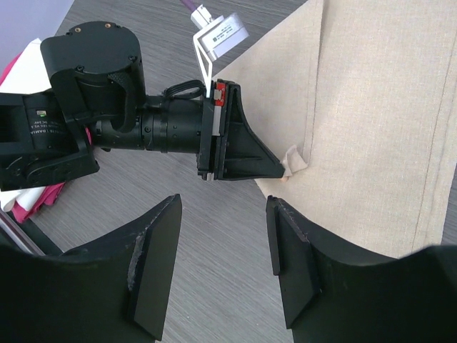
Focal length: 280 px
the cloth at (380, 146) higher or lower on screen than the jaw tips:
higher
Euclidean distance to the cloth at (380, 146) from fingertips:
25.4 centimetres
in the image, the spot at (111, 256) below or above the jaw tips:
below
